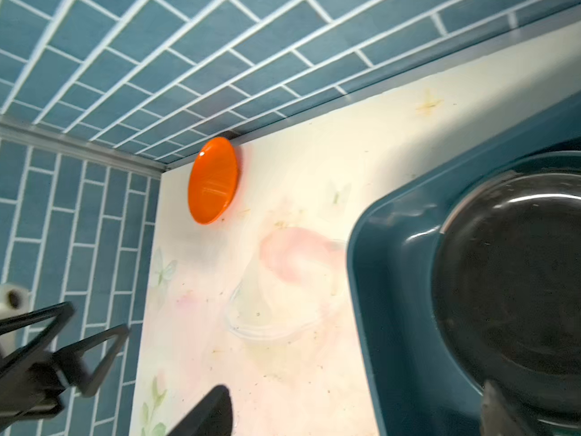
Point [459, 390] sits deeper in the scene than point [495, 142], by 5 centimetres.
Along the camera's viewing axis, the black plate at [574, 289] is 17 centimetres out.
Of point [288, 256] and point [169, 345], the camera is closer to point [288, 256].
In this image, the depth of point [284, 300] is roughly 43 centimetres.
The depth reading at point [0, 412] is 31 centimetres.
